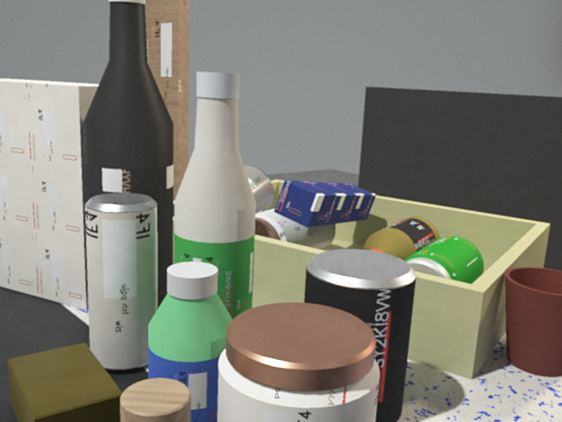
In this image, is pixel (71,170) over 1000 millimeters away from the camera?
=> no
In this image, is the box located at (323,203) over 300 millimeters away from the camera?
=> yes
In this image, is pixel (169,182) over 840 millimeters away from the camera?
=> no
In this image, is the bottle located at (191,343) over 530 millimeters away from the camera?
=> no
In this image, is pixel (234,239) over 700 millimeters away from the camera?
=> no
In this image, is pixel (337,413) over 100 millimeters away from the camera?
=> yes
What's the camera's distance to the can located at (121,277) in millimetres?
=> about 426 millimeters
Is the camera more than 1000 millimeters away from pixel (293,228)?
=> no
